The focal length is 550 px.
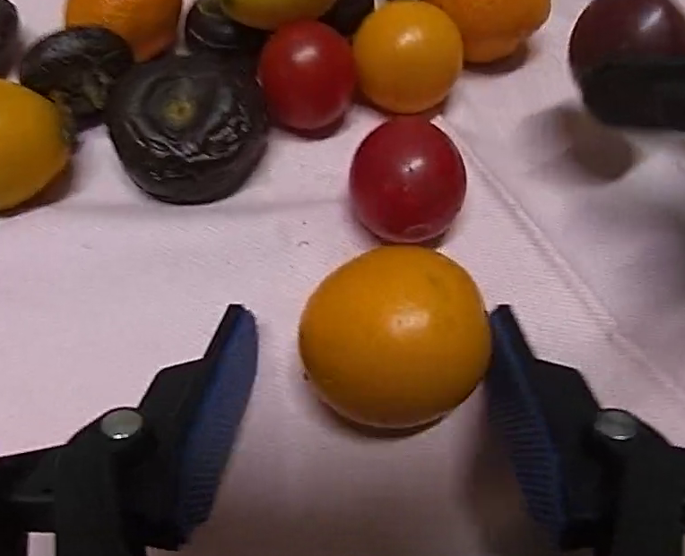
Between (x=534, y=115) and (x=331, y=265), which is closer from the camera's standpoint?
(x=331, y=265)

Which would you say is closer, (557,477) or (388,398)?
(557,477)

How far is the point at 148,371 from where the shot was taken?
0.398ft

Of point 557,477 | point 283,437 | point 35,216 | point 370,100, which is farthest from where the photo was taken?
point 370,100

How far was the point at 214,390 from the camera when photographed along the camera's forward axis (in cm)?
9.3

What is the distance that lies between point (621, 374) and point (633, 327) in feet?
0.048

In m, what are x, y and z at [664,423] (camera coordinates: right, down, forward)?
(0.076, 0.038, 0.113)

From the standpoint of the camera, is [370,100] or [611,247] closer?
[611,247]

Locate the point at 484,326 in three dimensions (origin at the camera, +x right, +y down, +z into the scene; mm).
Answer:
(28, 10, 107)

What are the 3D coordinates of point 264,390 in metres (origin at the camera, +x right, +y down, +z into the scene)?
(-0.017, 0.026, 0.122)

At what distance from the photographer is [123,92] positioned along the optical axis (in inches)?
5.32

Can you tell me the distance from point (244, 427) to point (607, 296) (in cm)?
9.7

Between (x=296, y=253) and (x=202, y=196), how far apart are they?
3.0cm

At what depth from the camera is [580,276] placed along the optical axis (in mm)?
140

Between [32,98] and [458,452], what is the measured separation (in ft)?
0.454

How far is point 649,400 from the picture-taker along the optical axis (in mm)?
118

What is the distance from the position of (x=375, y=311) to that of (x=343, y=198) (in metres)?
0.058

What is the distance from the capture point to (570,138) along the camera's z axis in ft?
0.547

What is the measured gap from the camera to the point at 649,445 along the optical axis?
70 millimetres

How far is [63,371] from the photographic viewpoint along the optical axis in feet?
0.390

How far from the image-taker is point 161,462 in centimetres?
7.5

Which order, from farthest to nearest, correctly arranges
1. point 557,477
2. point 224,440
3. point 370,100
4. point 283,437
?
point 370,100, point 283,437, point 224,440, point 557,477

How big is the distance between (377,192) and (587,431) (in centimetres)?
7.5
